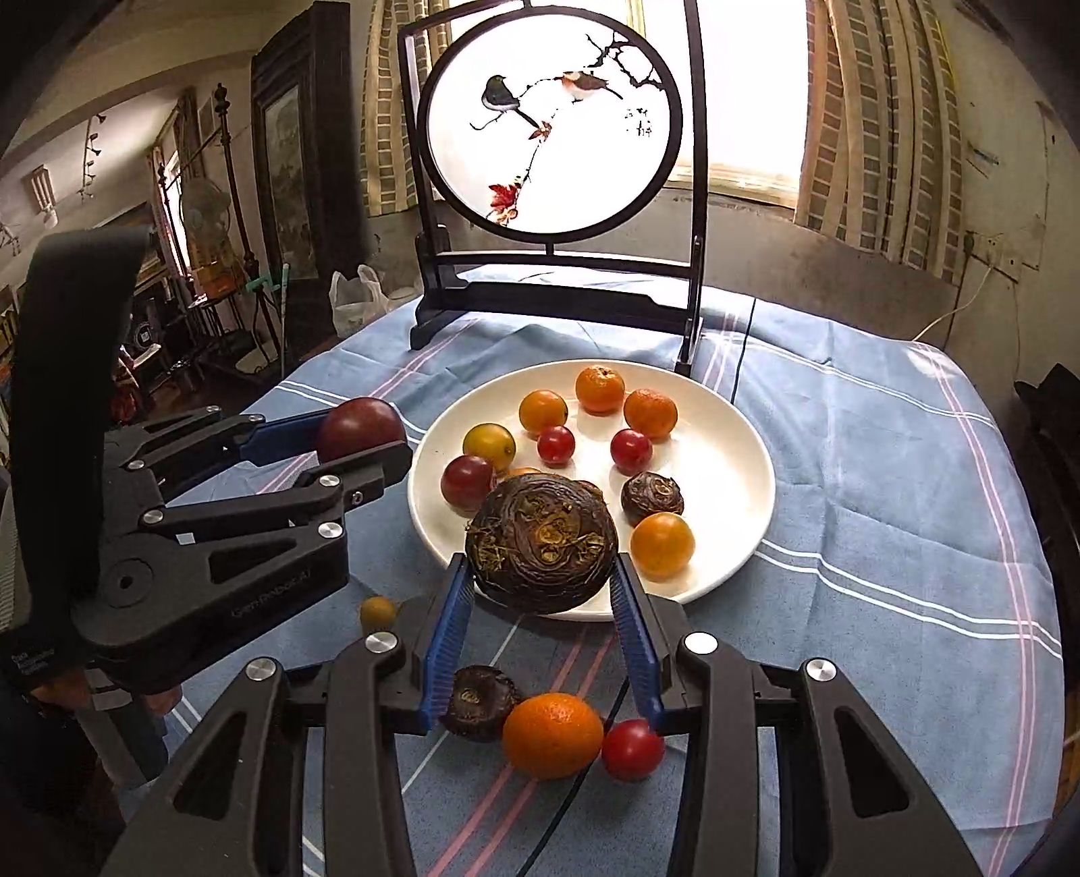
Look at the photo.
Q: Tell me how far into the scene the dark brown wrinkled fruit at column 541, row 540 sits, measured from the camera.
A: roughly 11.1 cm
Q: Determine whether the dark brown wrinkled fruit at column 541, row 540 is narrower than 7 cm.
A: yes
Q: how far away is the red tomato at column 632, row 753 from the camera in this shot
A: roughly 14.6 cm
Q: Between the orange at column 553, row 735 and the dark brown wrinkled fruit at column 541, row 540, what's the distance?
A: roughly 9.9 cm
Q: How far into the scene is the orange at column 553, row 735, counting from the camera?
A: roughly 14.5 cm
